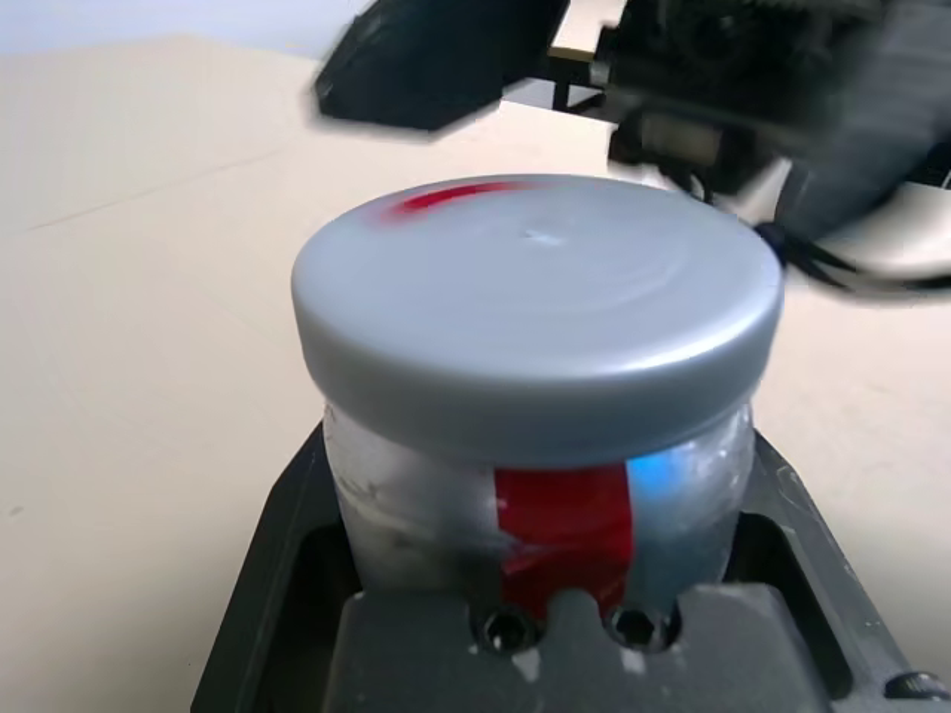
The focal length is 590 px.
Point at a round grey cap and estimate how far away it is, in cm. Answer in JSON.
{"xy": [507, 320], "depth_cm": 6.8}
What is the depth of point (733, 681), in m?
0.056
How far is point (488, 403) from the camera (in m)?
0.063
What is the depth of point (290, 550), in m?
0.079
